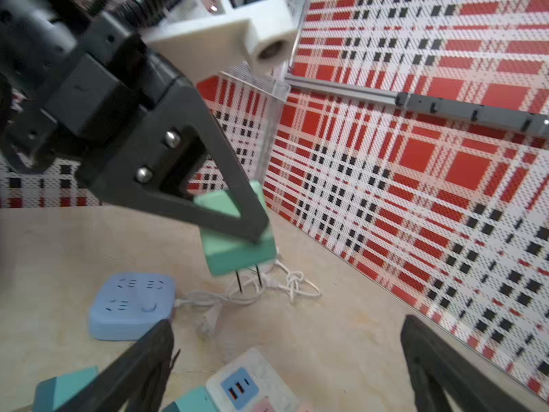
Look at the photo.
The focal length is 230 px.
| pixel [427, 310] distance from lens (inches) | 24.0 |
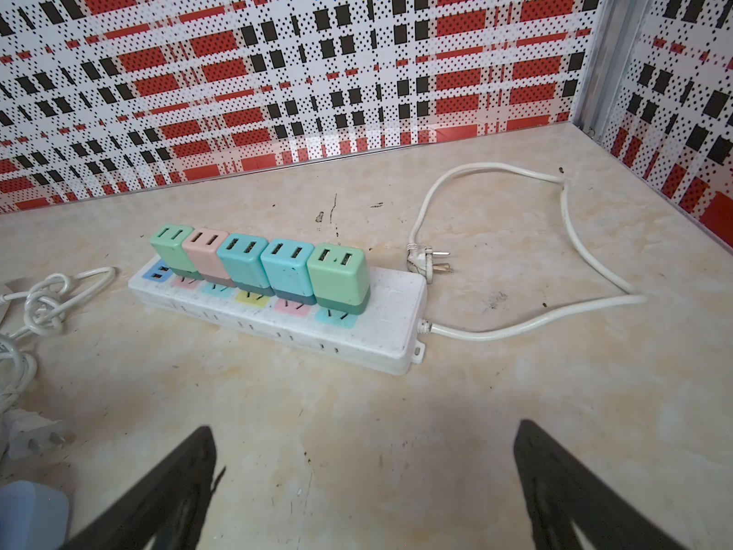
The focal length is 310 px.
| pixel [400, 100] distance from lens (inches) | 20.2 |
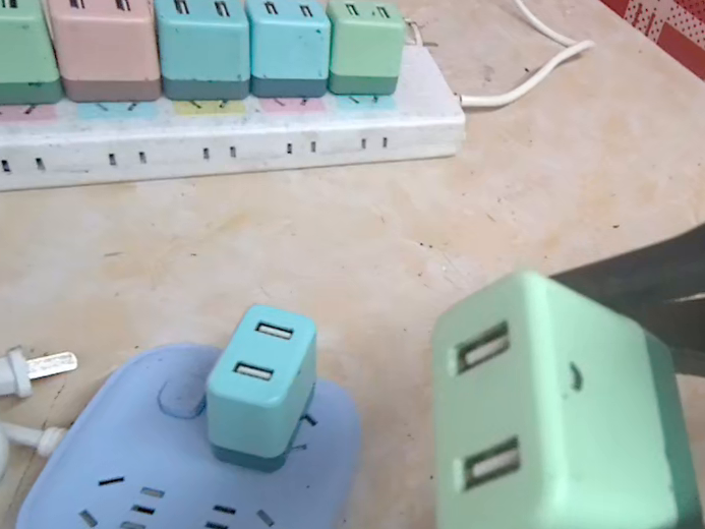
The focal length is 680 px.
| pixel [515, 136] distance from lens (inches) | 19.6 |
